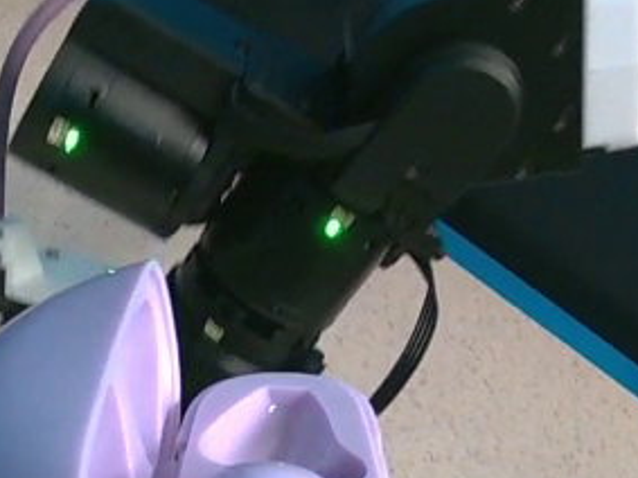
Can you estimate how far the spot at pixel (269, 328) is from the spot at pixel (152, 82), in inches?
3.5 in.
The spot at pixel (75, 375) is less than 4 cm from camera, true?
Nope.
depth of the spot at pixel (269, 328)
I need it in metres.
0.295 m.
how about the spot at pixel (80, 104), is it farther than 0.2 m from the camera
Yep.
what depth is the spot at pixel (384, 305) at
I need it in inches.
26.0 in.
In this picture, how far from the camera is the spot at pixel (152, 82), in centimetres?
26.0 cm.
